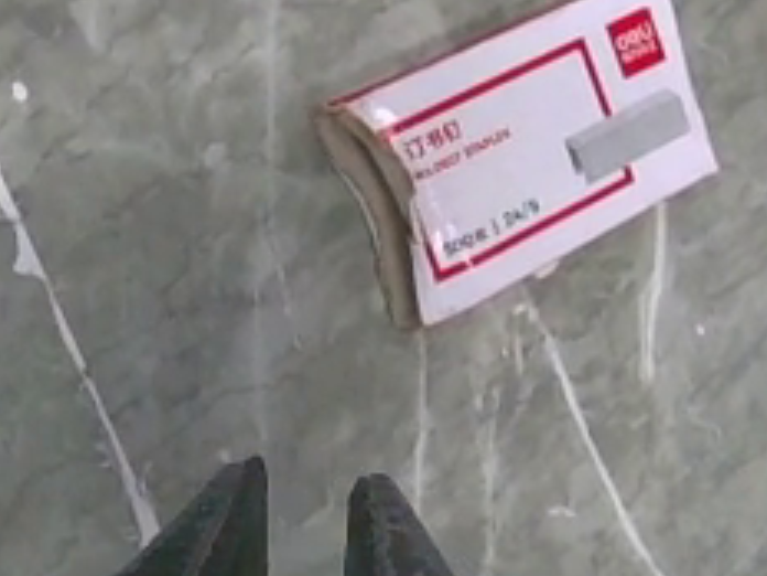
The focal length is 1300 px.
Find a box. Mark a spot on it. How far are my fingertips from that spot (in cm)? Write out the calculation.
Where the fingertips would meet: pixel (304, 497), depth ≈ 14.9 cm
Box: pixel (487, 160), depth ≈ 21.3 cm
Ahead = object depth − fingertip depth = 21.3 − 14.9 = 6.4 cm
Right of the fingertips ≈ 2.8 cm
Down from the fingertips ≈ -4.8 cm
Straight-line distance = √(ahead² + right² + down²) = √(6.4² + 2.8² + (-4.8)²) = 8.5 cm
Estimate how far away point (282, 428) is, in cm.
21.3
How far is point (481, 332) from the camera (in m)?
0.228
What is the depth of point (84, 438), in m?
0.199
